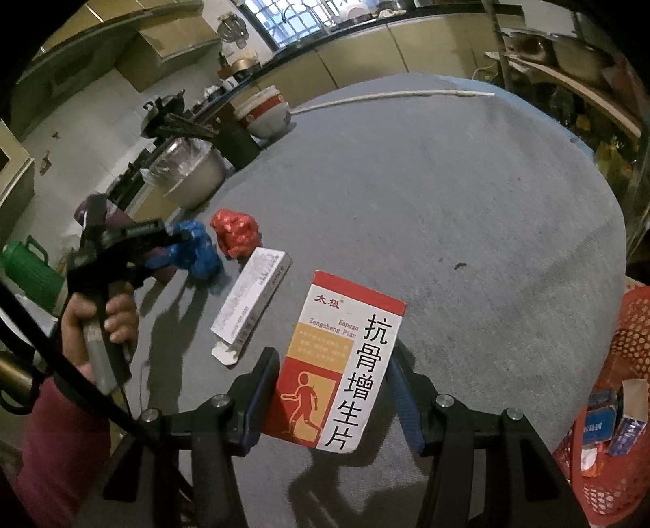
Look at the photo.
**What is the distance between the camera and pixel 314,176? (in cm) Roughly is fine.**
31 cm.

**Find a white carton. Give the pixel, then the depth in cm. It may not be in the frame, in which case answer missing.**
254,299, 22 cm

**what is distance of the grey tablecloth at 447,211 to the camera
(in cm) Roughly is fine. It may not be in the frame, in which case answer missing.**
19 cm.

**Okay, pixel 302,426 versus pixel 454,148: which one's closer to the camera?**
Pixel 302,426.

